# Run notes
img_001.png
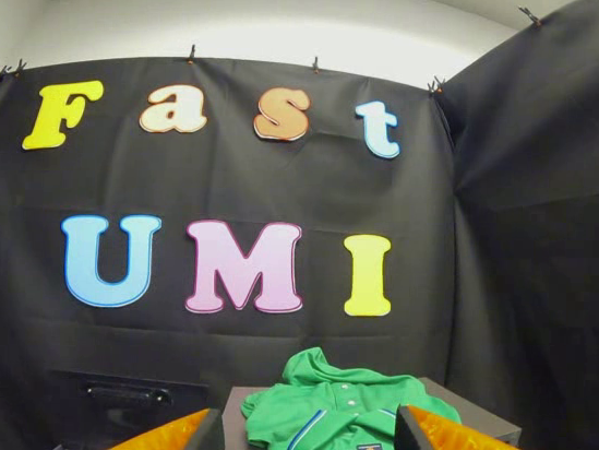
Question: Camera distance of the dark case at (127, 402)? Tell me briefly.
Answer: 0.542 m or so.

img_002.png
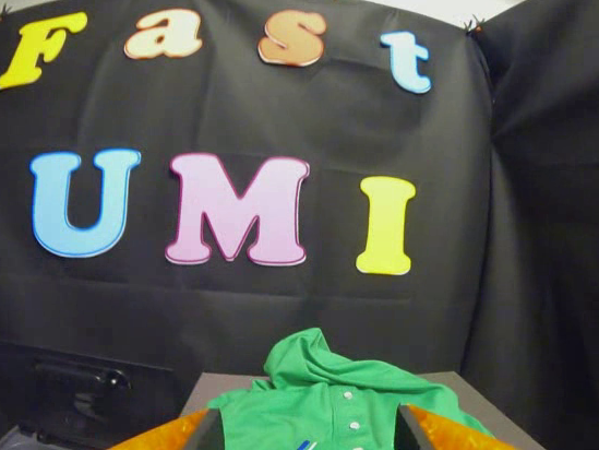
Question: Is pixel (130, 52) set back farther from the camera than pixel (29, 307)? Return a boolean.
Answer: True

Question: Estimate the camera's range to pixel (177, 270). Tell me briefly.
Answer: 0.850 m or so.

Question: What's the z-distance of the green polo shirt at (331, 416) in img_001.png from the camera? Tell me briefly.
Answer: Roughly 0.372 m from the viewpoint.

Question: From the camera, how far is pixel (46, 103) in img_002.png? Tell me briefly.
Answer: I'd estimate 0.820 m.

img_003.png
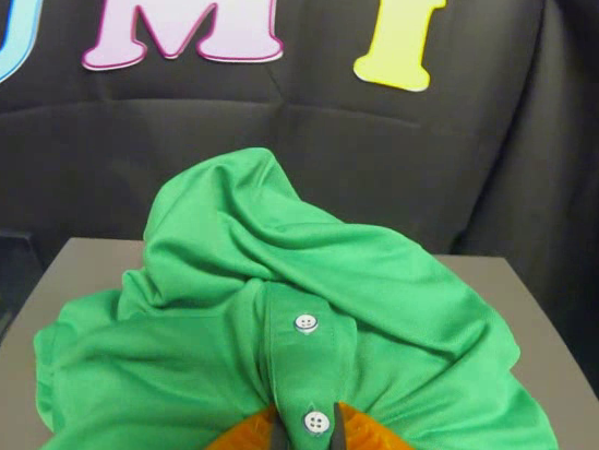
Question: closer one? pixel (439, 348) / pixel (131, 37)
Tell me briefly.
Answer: Should be pixel (439, 348).

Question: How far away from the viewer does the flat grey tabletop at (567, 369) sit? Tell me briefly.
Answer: I'd estimate 0.158 m.

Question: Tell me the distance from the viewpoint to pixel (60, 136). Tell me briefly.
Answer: The depth is 0.536 m.

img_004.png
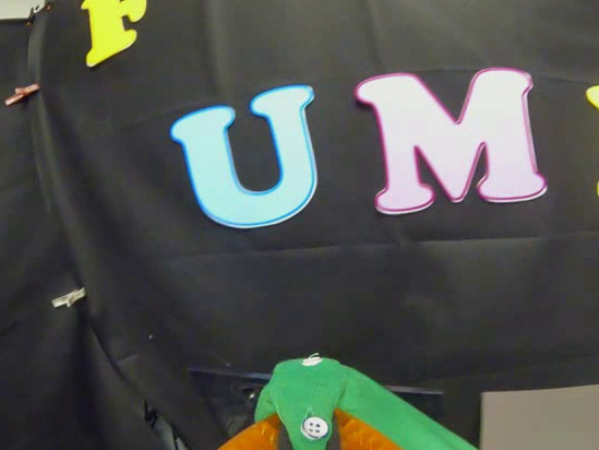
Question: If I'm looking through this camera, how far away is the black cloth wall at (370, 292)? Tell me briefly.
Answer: I'd estimate 0.756 m.

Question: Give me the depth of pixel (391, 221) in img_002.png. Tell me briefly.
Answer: About 0.960 m from the camera.

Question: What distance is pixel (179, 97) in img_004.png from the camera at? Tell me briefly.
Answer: 0.772 m or so.

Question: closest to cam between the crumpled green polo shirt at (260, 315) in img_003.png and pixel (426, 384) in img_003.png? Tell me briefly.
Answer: Closer: pixel (426, 384) in img_003.png

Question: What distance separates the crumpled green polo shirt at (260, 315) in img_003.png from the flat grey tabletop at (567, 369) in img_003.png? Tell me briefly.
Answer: Roughly 0.192 m.

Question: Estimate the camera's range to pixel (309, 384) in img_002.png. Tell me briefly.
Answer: That's 0.352 m.

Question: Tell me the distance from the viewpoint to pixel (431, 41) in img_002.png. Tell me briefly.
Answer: That's 1.071 m.

